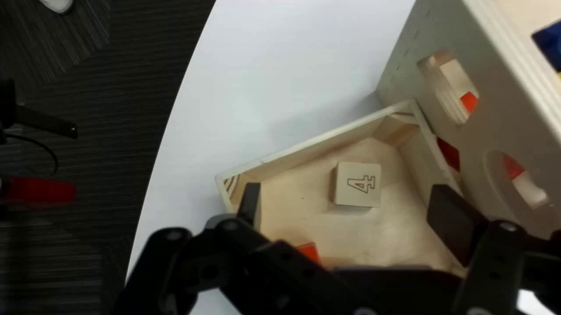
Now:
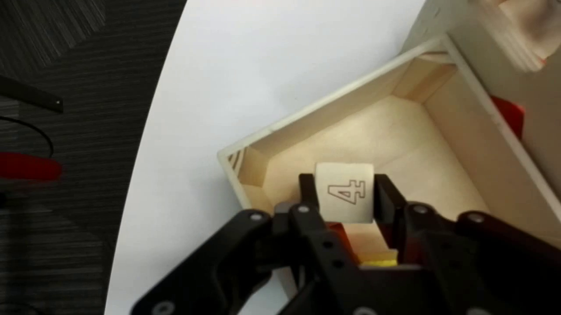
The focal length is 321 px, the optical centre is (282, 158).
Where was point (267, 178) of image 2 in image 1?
[260, 203]
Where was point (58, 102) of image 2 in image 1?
[73, 129]
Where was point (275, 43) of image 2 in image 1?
[268, 82]
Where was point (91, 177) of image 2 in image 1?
[92, 191]
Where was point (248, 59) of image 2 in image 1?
[245, 96]
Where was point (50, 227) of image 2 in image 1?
[50, 240]
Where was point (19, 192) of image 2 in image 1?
[21, 205]
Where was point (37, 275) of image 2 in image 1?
[36, 288]
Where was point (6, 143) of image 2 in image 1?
[9, 157]
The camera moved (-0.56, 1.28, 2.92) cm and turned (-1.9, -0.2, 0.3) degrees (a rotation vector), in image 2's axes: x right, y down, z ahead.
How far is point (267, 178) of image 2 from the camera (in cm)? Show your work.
In image 1: (260, 203)
Lens distortion: small
With the camera's turn undone = (260, 203) rotated by (1.9, 0.2, -0.3) degrees = (261, 192)
Shift in y = 192 - 178 = 14 px
Pixels from centre = 192 - 158 = 34 px
Depth = (focal length * move down - pixels from centre * move ahead) / shift = (321 * 1.28 - 34 * 2.92) / 14 = (410.88 - 99.28) / 14 = 311.6 / 14 = 22.3 cm
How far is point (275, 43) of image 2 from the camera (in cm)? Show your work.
In image 1: (268, 82)
Lens distortion: small
With the camera's turn undone = (268, 82) rotated by (1.9, 0.2, -0.3) degrees = (269, 71)
Shift in y = 71 - 43 = 28 px
Pixels from centre = 71 - 158 = -87 px
Depth = (focal length * move down - pixels from centre * move ahead) / shift = (321 * 1.28 - (-87) * 2.92) / 28 = (410.88 - (-254.04)) / 28 = 664.92 / 28 = 23.7 cm
